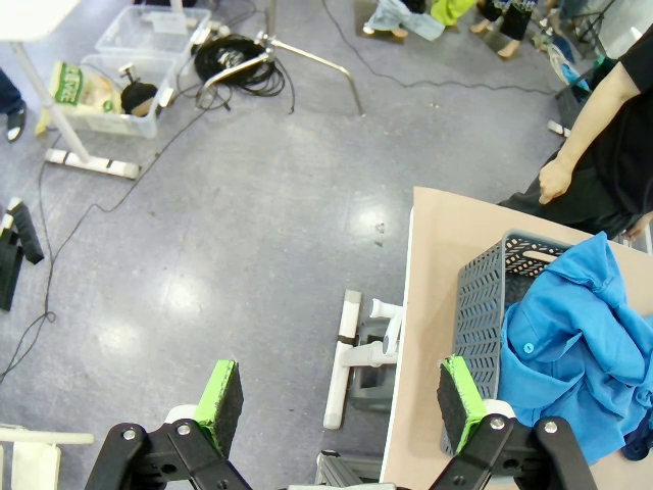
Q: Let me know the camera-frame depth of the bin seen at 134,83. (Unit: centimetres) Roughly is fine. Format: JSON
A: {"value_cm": 142}
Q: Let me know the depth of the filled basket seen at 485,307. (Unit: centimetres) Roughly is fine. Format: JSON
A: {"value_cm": 41}
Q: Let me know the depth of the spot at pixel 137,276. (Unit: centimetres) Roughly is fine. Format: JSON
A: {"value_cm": 126}
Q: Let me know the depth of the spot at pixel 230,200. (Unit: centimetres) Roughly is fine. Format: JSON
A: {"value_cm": 141}
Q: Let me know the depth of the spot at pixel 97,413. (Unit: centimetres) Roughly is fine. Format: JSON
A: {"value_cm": 108}
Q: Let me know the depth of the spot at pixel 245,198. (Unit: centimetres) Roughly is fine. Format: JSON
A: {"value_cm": 142}
